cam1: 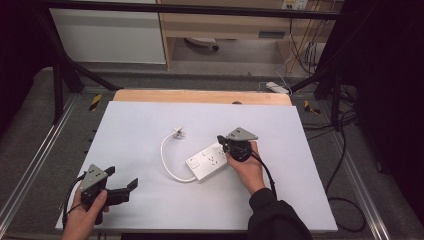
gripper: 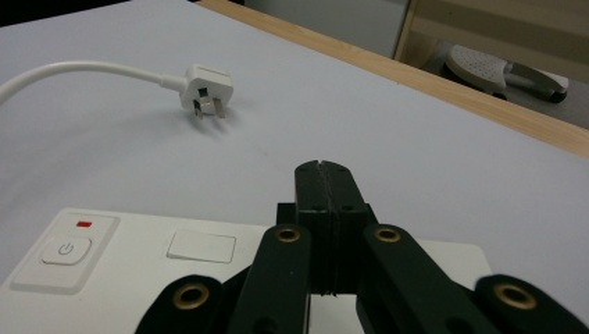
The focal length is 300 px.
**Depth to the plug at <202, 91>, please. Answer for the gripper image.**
Looks like 0.228 meters.

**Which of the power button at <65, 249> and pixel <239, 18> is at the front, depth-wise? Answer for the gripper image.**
The power button at <65, 249> is nearer.

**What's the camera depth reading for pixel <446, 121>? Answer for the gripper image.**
Approximately 0.268 meters.

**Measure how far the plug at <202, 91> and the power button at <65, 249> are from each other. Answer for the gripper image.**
Best guess: 0.138 meters.

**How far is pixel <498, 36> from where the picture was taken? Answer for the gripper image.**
That's 1.112 meters.

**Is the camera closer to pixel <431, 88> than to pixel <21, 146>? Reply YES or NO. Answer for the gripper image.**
NO

